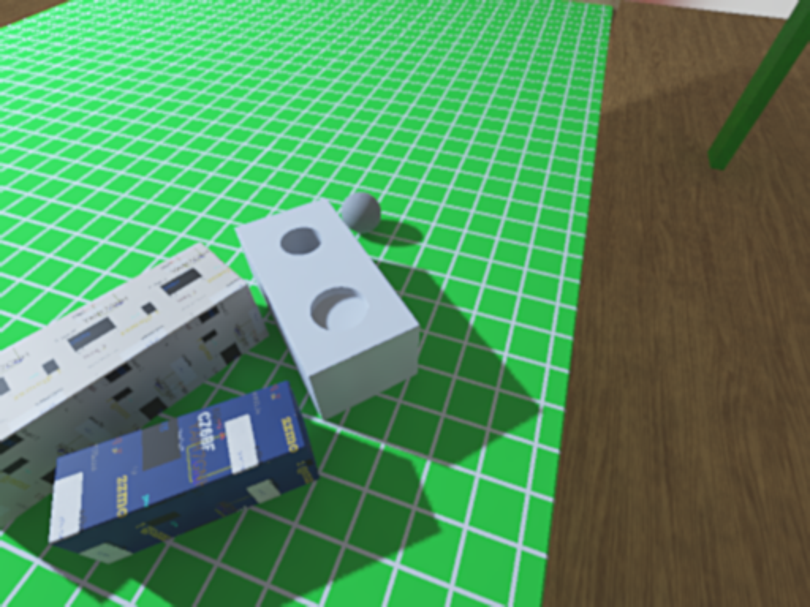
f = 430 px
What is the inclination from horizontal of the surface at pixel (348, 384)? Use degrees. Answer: 90 deg
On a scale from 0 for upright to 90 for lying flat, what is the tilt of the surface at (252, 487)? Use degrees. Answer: 0 deg
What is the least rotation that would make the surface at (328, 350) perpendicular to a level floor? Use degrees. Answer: 90 deg
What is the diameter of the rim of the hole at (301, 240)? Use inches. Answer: 1.3 in
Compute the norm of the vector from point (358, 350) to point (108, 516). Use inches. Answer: 6.1 in
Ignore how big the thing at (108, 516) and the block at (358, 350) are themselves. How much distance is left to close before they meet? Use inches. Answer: 0.4 in
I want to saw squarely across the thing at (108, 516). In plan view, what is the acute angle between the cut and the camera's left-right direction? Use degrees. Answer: 67 deg
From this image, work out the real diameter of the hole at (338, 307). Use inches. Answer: 1.6 in
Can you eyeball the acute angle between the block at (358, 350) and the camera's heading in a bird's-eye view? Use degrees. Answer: 30 deg
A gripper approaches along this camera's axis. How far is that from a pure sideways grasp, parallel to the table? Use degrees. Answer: 51 deg
